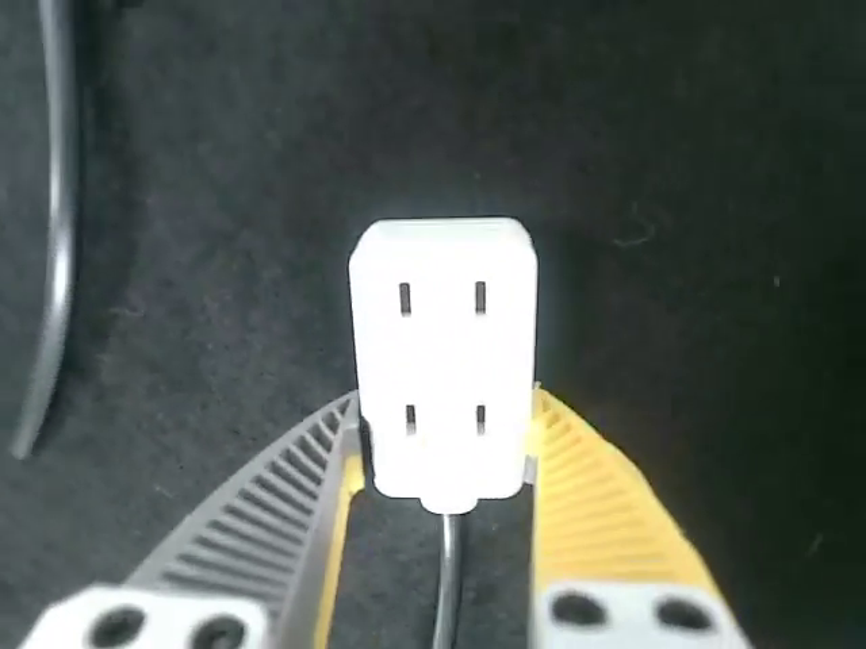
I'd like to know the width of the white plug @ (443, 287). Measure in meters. ~0.029 m.
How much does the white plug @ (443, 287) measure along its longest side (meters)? ~0.053 m.
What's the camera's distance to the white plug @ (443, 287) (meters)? ~0.096 m.
